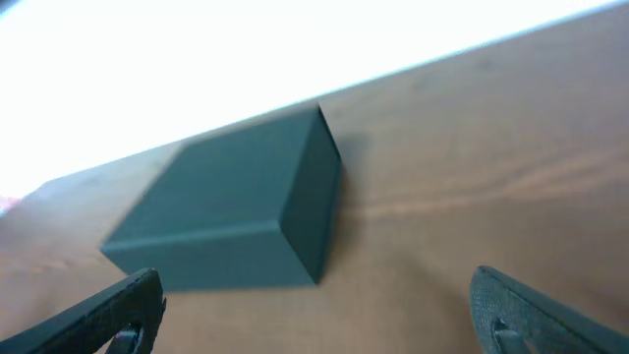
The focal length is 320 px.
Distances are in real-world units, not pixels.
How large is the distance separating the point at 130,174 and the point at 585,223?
2.346ft

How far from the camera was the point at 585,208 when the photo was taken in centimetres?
23.6

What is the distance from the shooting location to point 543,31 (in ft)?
1.521

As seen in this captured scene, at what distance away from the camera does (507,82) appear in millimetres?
401

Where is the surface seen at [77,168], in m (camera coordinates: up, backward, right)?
(0.018, -0.844, -0.626)

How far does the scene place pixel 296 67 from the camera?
0.610 meters

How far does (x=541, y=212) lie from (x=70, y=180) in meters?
0.950

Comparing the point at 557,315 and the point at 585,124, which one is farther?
the point at 585,124

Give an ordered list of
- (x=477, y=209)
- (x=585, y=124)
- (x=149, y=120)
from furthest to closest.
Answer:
(x=149, y=120)
(x=585, y=124)
(x=477, y=209)

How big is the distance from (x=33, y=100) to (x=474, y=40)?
100.9 centimetres

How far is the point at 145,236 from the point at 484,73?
46.2cm

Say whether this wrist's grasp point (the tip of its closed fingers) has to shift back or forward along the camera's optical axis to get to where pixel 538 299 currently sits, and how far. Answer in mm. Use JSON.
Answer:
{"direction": "back", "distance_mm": 22}

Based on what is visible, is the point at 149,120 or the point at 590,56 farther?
the point at 149,120

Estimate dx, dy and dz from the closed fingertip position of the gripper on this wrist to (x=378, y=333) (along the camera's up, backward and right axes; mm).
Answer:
(-77, -129, 48)

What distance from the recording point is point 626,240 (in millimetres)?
209

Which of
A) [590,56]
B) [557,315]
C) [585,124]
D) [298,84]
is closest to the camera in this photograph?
[557,315]

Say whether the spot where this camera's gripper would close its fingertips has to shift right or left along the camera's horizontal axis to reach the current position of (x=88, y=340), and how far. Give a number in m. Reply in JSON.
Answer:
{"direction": "left", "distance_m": 0.047}

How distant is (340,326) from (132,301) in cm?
18.9

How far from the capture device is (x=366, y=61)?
1.897 feet

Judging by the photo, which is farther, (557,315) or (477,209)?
(477,209)

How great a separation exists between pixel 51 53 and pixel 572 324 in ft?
3.096

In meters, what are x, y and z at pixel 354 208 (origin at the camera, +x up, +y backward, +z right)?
(-0.035, -0.330, 0.044)

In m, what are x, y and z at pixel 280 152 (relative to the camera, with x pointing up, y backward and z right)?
(0.022, -0.310, -0.030)

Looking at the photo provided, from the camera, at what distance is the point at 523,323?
7.0cm

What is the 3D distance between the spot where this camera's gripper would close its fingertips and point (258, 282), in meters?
0.210

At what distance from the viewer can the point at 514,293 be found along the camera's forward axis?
0.248 ft

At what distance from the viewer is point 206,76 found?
2.158 ft
